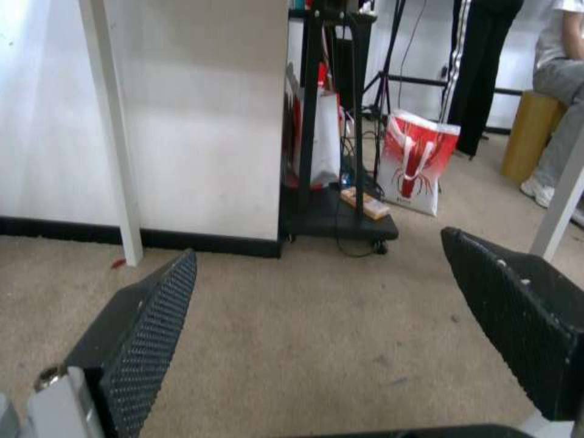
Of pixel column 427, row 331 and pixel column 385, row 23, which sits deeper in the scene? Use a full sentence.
Of pixel column 427, row 331 and pixel column 385, row 23, the camera is farther from pixel column 385, row 23.
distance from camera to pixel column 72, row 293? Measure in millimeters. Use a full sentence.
Measured from the camera, pixel column 72, row 293 is 766 mm away.
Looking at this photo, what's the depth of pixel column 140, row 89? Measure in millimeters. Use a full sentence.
The z-distance from the camera to pixel column 140, row 89 is 785 mm.
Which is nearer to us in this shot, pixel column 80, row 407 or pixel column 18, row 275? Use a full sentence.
Of pixel column 18, row 275 and pixel column 80, row 407, the one nearer the lens is pixel column 80, row 407.
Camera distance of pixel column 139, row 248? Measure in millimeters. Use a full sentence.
Measured from the camera, pixel column 139, row 248 is 887 mm away.
